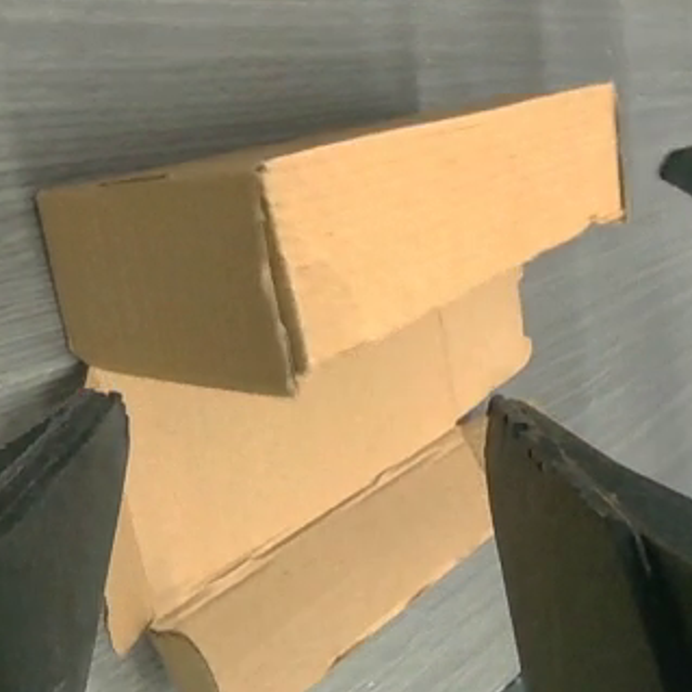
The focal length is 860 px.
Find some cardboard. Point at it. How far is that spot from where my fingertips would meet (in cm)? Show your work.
Where the fingertips would meet: at (304, 410), depth ≈ 14.9 cm
Cardboard: at (237, 270), depth ≈ 18.8 cm
Forward = object depth - fingertip depth = 18.8 - 14.9 = 3.9 cm
Right of the fingertips ≈ -1.6 cm
Down from the fingertips ≈ -2.6 cm
Distance = √(forward² + right² + down²) = √(3.9² + (-1.6)² + (-2.6)²) = 5.0 cm
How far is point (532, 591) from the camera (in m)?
0.116
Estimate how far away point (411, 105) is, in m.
0.360
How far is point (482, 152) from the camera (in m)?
0.234
